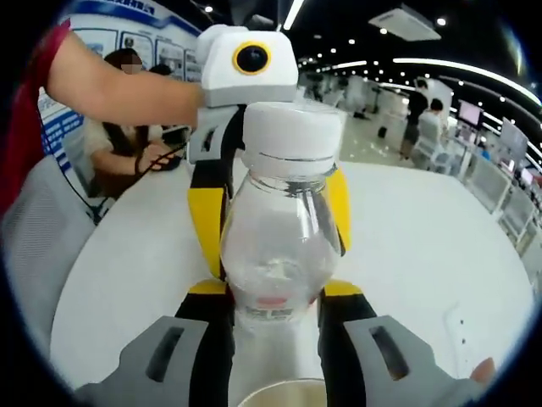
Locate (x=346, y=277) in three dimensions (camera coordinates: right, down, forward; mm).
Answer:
(87, 94, 191)

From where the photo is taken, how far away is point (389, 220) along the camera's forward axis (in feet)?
0.905

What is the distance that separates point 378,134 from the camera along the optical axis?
4057 mm

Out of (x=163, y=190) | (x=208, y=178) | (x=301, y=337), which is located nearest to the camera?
(x=208, y=178)

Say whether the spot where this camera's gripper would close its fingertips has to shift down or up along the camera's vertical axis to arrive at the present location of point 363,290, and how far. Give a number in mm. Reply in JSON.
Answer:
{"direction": "down", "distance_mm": 51}

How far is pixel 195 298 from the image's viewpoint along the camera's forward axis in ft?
0.261

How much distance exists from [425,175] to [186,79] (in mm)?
3587

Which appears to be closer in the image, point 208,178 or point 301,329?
point 208,178

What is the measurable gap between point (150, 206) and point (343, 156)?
2795 mm

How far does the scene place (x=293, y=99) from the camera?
5.23 inches

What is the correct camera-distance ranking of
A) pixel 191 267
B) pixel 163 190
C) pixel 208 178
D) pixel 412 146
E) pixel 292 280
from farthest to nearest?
pixel 412 146
pixel 163 190
pixel 191 267
pixel 208 178
pixel 292 280

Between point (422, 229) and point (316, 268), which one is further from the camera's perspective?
point (422, 229)

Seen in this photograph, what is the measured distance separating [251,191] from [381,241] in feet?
0.838

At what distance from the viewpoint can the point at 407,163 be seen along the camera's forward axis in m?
2.323

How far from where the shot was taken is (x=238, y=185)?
0.349 m

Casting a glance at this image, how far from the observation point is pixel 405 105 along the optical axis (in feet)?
10.490

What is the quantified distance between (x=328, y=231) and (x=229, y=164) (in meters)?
0.086

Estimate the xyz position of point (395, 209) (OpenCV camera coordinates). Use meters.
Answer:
(0.244, 0.020, 0.303)

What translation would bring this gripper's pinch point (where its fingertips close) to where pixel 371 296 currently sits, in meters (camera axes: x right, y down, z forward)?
(0.102, 0.058, 0.039)

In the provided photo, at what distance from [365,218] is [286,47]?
0.908ft

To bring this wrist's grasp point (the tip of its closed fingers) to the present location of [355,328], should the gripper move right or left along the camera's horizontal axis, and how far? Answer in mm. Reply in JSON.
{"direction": "right", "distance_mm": 21}

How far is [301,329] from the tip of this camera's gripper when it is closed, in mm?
74

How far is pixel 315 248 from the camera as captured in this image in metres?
0.064

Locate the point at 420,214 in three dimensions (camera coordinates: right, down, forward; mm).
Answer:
(313, 30, 293)

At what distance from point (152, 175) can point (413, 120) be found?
3261 millimetres

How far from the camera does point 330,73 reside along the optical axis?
12.694 feet
